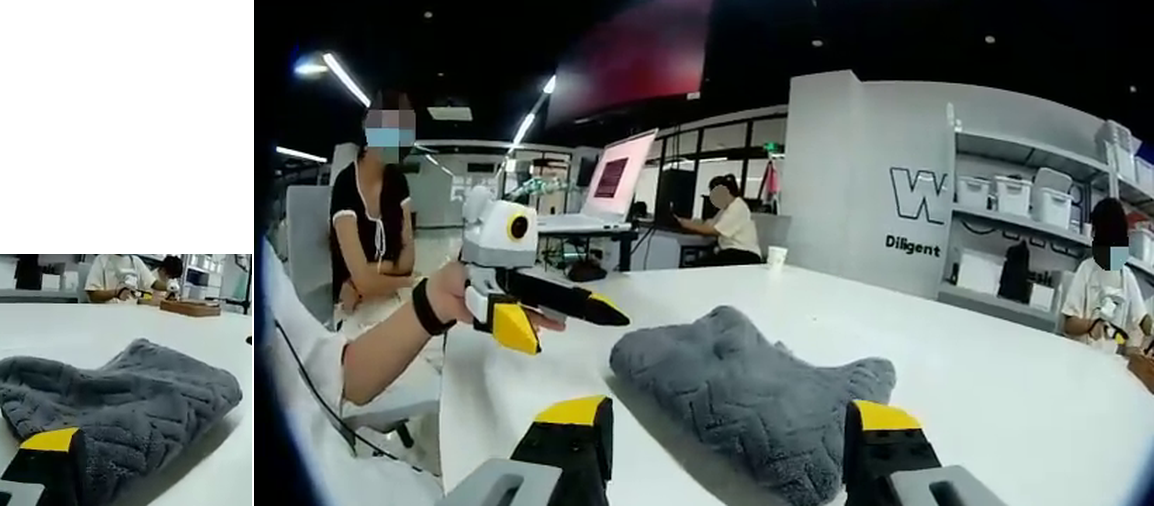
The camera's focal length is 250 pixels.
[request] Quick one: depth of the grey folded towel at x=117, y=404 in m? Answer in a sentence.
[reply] The grey folded towel at x=117, y=404 has a depth from the camera of 0.214 metres.
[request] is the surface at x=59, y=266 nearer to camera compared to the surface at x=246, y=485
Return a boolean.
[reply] false
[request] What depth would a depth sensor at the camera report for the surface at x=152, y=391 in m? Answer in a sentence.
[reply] The image puts the surface at x=152, y=391 at a depth of 0.221 metres.
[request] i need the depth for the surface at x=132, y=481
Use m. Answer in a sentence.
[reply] From the viewpoint of this photo, the surface at x=132, y=481 is 0.156 metres away.
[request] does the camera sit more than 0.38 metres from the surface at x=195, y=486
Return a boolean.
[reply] false
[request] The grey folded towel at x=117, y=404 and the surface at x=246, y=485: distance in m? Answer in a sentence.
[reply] The distance from the grey folded towel at x=117, y=404 to the surface at x=246, y=485 is 0.130 metres.
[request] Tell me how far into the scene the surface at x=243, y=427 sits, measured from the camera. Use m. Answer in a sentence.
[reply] The distance between the lens and the surface at x=243, y=427 is 0.267 metres.
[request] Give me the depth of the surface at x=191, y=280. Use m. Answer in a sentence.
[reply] The surface at x=191, y=280 is at a depth of 4.318 metres.
